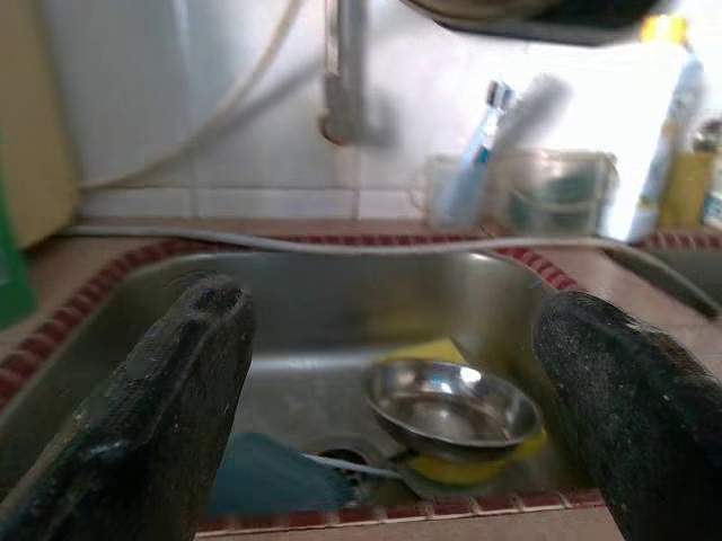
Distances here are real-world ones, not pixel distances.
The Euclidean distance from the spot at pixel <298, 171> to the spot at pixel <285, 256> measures 11.6 cm.
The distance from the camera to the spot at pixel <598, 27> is 48.0 cm.
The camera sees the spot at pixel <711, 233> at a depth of 56.0 cm.
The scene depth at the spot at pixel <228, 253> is 46.9 cm.
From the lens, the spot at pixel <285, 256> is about 47.6 cm away.
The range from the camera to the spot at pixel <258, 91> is 49.3 cm.
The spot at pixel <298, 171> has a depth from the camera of 53.3 cm.
